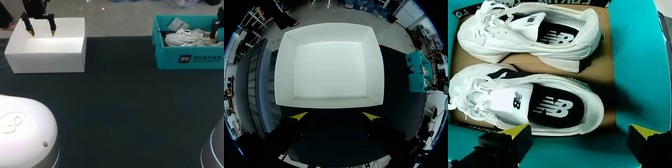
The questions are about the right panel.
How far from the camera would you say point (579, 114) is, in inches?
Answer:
Approximately 7.9in.
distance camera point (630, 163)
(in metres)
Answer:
It's roughly 0.110m from the lens.
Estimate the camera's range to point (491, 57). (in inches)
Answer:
Maybe 9.1in.
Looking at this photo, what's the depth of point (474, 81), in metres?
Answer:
Somewhere near 0.171m.
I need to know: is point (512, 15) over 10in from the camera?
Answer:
Nope.
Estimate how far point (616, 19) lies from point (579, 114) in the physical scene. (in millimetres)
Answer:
Approximately 191mm.
